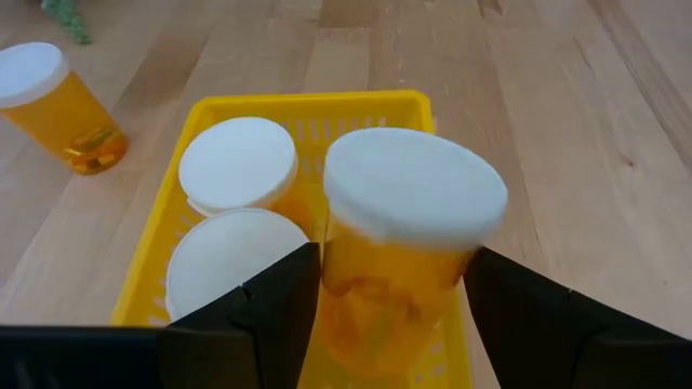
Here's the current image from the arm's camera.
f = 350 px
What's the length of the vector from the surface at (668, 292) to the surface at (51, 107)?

Somewhere around 0.329 meters.

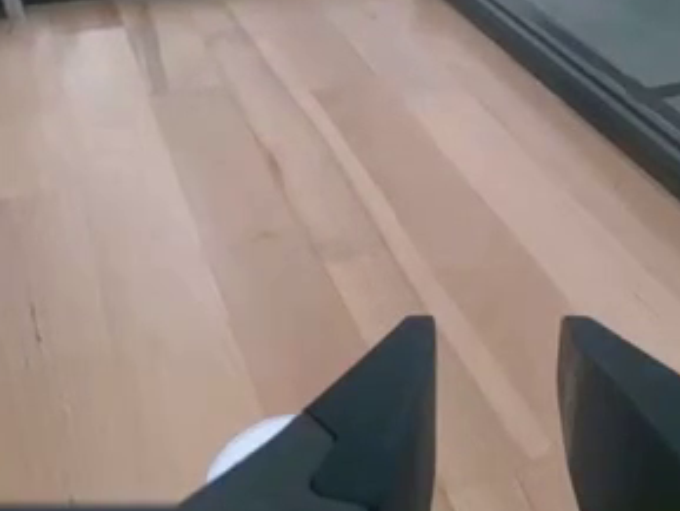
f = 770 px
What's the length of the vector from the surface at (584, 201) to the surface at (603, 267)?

Somewhere around 0.052 meters.

